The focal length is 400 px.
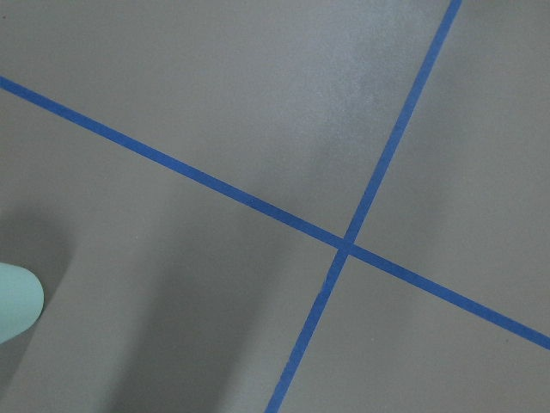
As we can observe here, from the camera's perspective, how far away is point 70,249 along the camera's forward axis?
0.397m

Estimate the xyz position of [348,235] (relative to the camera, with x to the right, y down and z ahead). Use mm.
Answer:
(73, 30, 396)

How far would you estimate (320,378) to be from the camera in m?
0.366

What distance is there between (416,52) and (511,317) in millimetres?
293

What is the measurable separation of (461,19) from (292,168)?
10.43 inches

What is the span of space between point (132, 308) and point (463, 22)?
18.64 inches

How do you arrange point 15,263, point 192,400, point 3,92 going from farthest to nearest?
1. point 3,92
2. point 15,263
3. point 192,400

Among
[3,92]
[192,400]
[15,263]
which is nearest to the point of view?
[192,400]

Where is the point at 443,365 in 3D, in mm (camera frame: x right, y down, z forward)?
(156, 148, 367)

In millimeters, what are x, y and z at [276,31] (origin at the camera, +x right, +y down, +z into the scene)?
(1, -199, 454)

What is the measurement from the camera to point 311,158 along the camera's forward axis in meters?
0.416

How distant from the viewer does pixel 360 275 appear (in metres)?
0.387

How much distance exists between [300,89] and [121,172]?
211mm

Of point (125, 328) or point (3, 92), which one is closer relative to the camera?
point (125, 328)

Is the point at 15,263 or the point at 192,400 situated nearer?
the point at 192,400

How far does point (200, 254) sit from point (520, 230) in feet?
1.053

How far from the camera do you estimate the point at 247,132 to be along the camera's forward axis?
16.71 inches

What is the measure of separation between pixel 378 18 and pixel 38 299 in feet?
1.518

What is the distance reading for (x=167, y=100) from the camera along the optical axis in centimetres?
43.3

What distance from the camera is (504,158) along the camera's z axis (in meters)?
0.416

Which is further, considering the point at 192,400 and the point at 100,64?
the point at 100,64

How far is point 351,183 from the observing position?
0.409m

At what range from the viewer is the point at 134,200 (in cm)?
40.7
